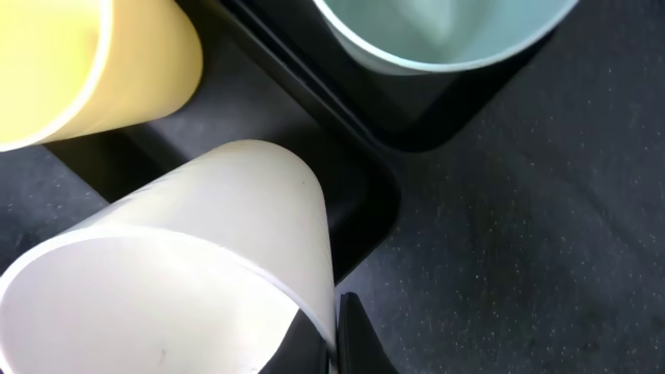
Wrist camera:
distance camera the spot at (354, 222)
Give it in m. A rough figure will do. Close to 0.18 m.
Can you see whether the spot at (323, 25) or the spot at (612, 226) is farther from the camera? The spot at (612, 226) lies farther out.
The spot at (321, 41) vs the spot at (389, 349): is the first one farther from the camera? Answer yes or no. No.
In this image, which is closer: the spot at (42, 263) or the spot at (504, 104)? The spot at (42, 263), I think.
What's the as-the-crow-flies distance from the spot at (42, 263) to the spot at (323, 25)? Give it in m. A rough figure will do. Close to 0.14 m.
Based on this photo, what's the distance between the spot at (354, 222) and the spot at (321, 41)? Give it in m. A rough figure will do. Roughly 0.09 m in a straight line.
